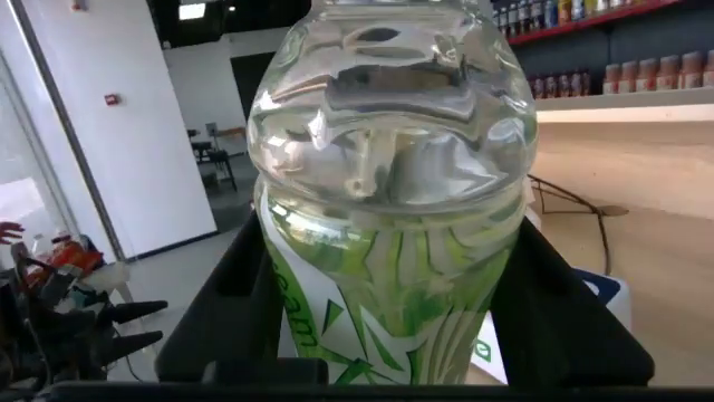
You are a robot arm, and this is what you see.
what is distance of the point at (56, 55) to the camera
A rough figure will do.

Around 269 centimeters

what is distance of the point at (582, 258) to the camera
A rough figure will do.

Around 47 centimeters

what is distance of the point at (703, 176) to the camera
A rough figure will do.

Around 49 centimeters

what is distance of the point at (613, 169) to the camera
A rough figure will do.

Around 60 centimeters

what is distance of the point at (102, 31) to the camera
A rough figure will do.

Around 279 centimeters

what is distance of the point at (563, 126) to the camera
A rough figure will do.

Around 66 centimeters

